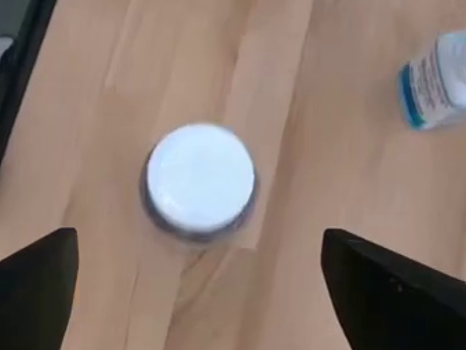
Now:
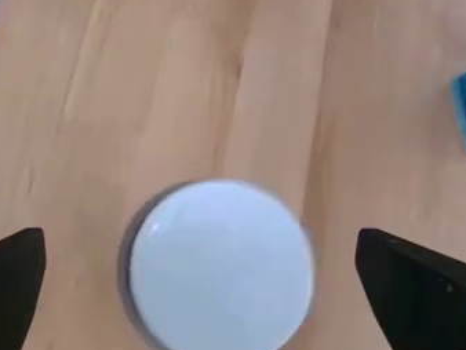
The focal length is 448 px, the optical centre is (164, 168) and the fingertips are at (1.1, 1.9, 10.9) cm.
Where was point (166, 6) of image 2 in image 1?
[183, 9]
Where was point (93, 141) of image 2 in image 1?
[125, 106]
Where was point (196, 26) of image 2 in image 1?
[205, 24]
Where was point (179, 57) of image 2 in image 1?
[191, 47]
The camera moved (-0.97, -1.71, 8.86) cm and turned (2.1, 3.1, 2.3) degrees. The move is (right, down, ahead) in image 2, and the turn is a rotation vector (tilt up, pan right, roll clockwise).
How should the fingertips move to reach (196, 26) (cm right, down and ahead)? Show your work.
Match in image 1: (205, 24)
Lens distortion: small
With the camera's turn undone = (205, 24) rotated by (-2.1, -3.1, -2.3) degrees = (175, 41)
Shift in x = 175 - 196 = -21 px
Pixels from centre = 175 - 164 = 11 px
Depth = (focal length × move right - pixels from centre × move ahead) / shift = (448 × (-0.97) - 11 × 8.86) / (-21) = (-434.56 - 97.46) / (-21) = -532.02 / (-21) = 25.3 cm
Right of the camera = (x - centre x) × depth / focal length = (196 - 164) × 25.3 / 448 = 1.8 cm
Down from the camera = (y - centre y) × depth / focal length = (26 - 168) × 25.3 / 448 = -8.0 cm
From the fingertips = (right, down, depth) - fingertips = (1.8, -8.0, 25.3) - (1.1, 1.9, 10.9) = (0.7, -9.9, 14.4) cm
If I closed now, would that point be between the fingertips? no
